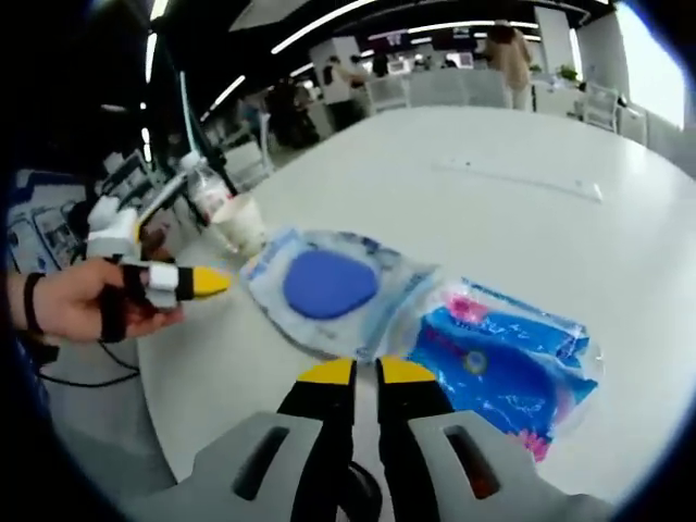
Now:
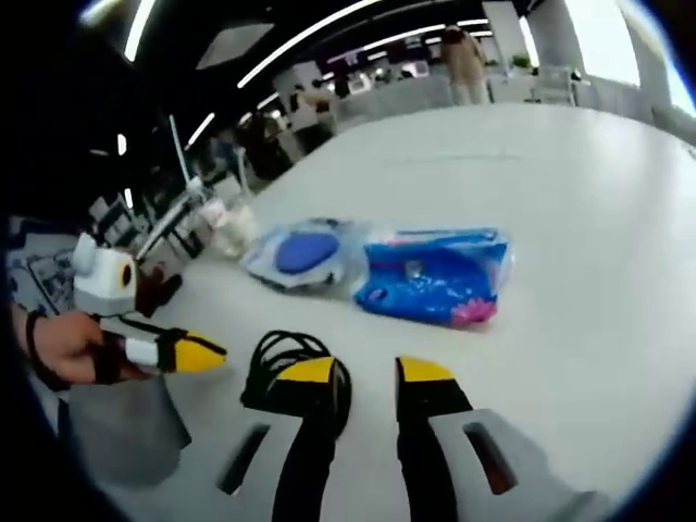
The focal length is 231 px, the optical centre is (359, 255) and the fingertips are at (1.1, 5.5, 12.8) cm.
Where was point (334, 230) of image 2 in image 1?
[372, 258]
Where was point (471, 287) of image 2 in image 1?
[531, 406]
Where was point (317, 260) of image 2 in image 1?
[341, 311]
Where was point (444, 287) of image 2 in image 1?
[501, 393]
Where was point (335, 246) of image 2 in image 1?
[372, 292]
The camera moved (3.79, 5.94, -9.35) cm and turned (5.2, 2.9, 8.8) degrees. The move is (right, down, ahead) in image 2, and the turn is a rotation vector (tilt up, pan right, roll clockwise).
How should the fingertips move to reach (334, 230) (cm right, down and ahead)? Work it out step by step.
Same point in image 1: (372, 258)
Lens distortion: small
With the camera's turn undone = (372, 258) rotated by (-5.2, -2.9, -8.8) degrees = (362, 278)
Parallax in y = 278 - 230 = 48 px
Pixels from centre = 278 - 255 = 23 px
Depth = (focal length * move down - pixels from centre * move ahead) / parallax = (231 * 5.94 - 23 * (-9.35)) / 48 = (1372.14 - (-215.05)) / 48 = 1587.19 / 48 = 33.1 cm
Right of the camera = (x - centre x) * depth / focal length = (334 - 359) * 33.1 / 231 = -3.6 cm
Down from the camera = (y - centre y) * depth / focal length = (230 - 255) * 33.1 / 231 = -3.6 cm
From the fingertips = (right, down, depth) - fingertips = (-3.6, -3.6, 33.1) - (1.1, 5.5, 12.8) = (-4.7, -9.1, 20.3) cm
Would closing now pinch that exact spot? no
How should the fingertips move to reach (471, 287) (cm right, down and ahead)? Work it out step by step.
Same point in image 1: (531, 406)
Lens distortion: too large to triangulate
Depth by eye: about 17.2 cm
Right of the camera: about 9.2 cm
Down from the camera: about 2.7 cm
From the fingertips = (right, down, depth) - fingertips = (9.2, 2.7, 17.2) - (1.1, 5.5, 12.8) = (8.1, -2.8, 4.4) cm
Would closing now pinch that exact spot? no
